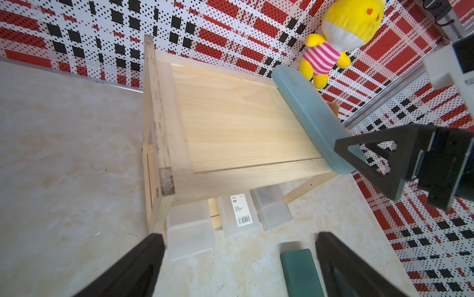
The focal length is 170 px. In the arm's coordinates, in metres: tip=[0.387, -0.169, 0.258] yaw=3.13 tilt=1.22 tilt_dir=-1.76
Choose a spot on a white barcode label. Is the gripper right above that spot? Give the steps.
White barcode label: at (241, 210)
Spot straight below the gripper: (172, 279)
Error right in the picture ≈ 0.097 m
Error up in the picture ≈ 0.101 m
Picture right, in the arm's axes = (cos(yaw), sin(yaw)) = (cos(3.13), sin(3.13)) = (-1.000, 0.012)
Picture up, in the arm's axes = (-sin(yaw), cos(yaw)) = (-0.012, -1.000)
Move = error right · picture right + error up · picture up = 0.097 · (-1.000, 0.012) + 0.101 · (-0.012, -1.000) = (-0.098, -0.100) m
New position = tip + move = (0.387, -0.169) + (-0.098, -0.100) = (0.289, -0.269) m
Length of the move = √((-0.098)² + (-0.100)²) = 0.140 m
Lined up (within 0.02 m)? 0.140 ≥ 0.02, so no
